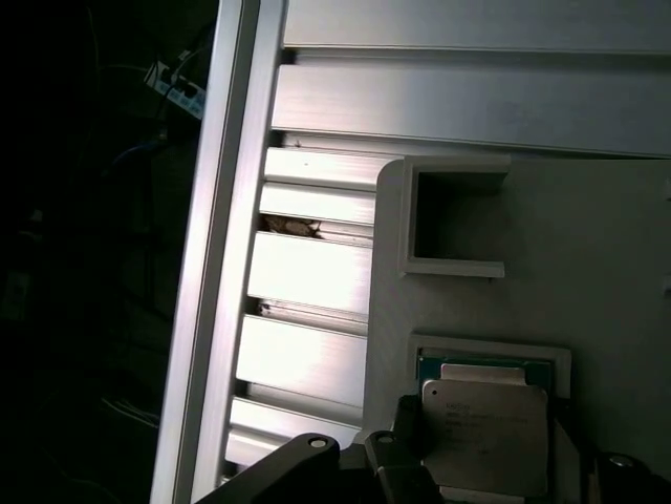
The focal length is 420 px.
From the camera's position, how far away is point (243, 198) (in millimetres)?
188

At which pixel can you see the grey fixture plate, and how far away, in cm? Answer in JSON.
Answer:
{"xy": [588, 242], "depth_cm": 15.0}

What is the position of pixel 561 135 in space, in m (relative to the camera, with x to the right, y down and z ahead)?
(0.088, -0.048, 0.158)

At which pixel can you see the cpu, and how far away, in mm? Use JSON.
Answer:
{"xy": [484, 434], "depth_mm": 115}

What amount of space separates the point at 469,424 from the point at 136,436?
3.991 ft

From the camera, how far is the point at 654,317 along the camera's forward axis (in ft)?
0.469

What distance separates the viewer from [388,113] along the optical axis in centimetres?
17.7

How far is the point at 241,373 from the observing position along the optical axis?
0.187m

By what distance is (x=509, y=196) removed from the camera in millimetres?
158

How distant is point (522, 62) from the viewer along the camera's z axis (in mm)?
164

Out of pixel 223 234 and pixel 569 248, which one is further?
pixel 223 234

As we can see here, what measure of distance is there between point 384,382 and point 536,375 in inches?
2.18

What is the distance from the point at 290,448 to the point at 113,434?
1.275 metres

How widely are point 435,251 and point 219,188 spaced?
0.099 meters

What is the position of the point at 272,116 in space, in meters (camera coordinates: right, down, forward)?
(-0.028, -0.065, 0.188)

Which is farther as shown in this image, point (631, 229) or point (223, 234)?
point (223, 234)

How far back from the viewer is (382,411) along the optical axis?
164mm

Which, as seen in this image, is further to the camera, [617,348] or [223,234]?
[223,234]

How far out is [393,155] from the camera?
0.579 ft
